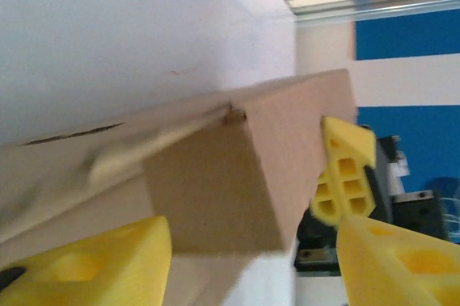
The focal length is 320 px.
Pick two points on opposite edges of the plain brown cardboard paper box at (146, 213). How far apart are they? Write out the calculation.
Physical span ≈ 17.5 cm
Edges: (6, 242), (316, 179)
Span in the image = √((316 - 6)² + (242 - 179)²) = 316 px
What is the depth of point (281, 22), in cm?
65.2
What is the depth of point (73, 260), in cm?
7.1
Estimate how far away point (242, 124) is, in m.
0.11
